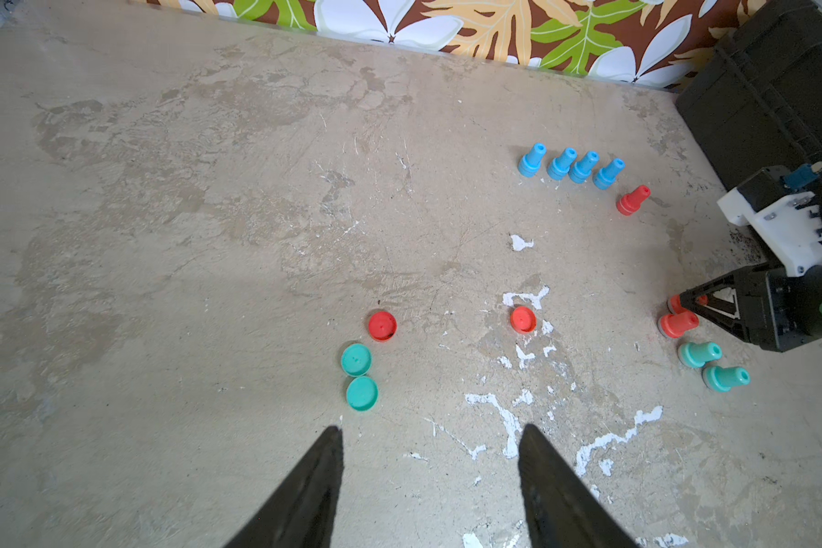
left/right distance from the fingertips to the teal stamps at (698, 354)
29.1 cm to the right
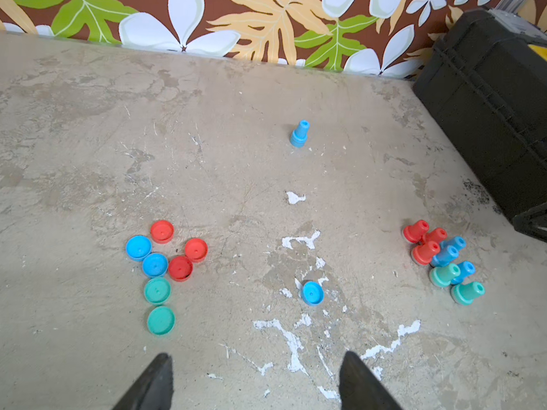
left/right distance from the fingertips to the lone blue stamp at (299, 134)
6.6 cm to the right
